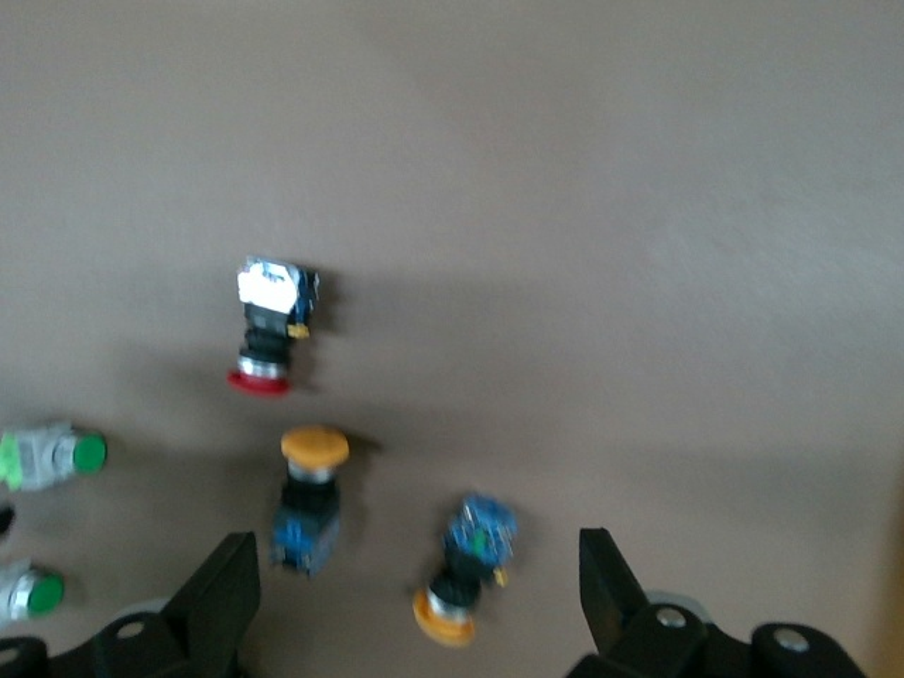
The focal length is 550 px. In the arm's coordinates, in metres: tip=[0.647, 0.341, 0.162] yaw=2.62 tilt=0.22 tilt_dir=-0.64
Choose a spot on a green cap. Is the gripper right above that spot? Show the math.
Green cap: pixel (89, 455)
Spot straight below the gripper: (494, 417)
Gap right in the image ≈ -0.274 m
Gap up in the image ≈ -0.033 m
Image right, in the arm's axes = (cos(yaw), sin(yaw)) = (cos(2.62), sin(2.62)) = (-0.867, 0.498)
Image up, in the arm's axes = (-sin(yaw), cos(yaw)) = (-0.498, -0.867)
Move = gap right × image right + gap up × image up = -0.274 × (-0.867, 0.498) + (-0.033) × (-0.498, -0.867) = (0.254, -0.108) m
New position = tip + move = (0.647, 0.341) + (0.254, -0.108) = (0.901, 0.233) m
Length of the move = √(0.254² + (-0.108)²) = 0.276 m
Lined up (within 0.02 m)? 0.276 ≥ 0.02, so no
